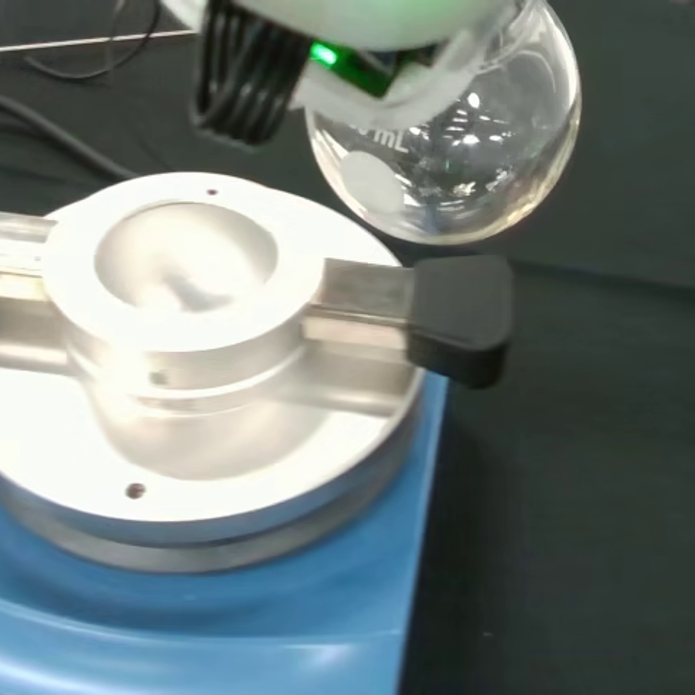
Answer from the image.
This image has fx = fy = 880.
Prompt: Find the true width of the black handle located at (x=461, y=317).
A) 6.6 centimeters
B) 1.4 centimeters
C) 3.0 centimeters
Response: C)

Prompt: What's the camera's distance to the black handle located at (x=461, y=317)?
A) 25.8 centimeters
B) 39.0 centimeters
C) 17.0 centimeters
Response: A)

